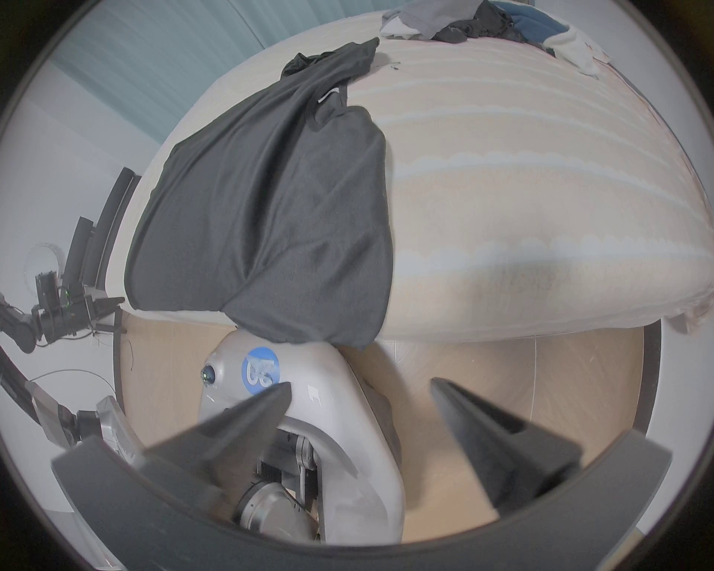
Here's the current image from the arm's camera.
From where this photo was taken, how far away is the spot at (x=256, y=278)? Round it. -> Seen from the camera, the spot at (x=256, y=278) lies at a depth of 15 cm.
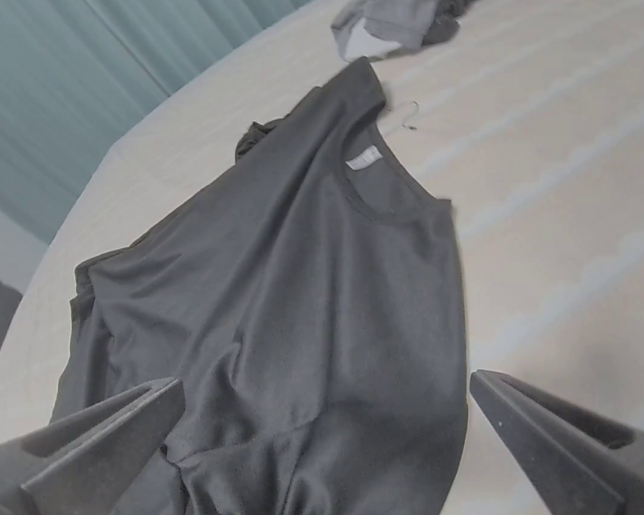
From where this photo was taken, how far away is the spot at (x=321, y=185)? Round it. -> Seen from the camera, the spot at (x=321, y=185) lies at a depth of 28 cm.
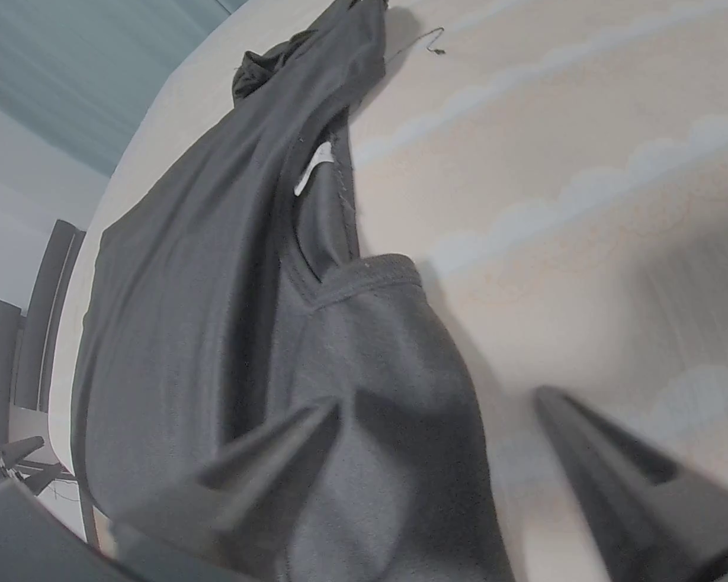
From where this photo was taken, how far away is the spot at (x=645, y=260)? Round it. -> Seen from the camera, the spot at (x=645, y=260) lies at a depth of 7 cm.
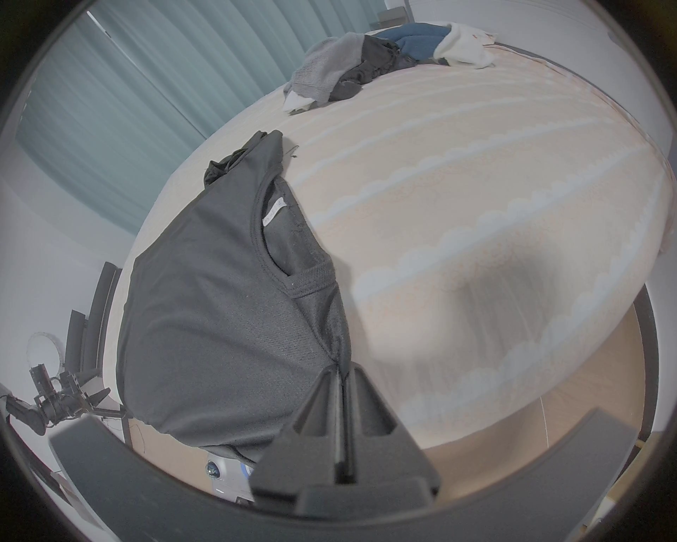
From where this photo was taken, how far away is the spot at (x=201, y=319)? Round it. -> Seen from the camera, the spot at (x=201, y=319) lies at a depth of 15 cm.
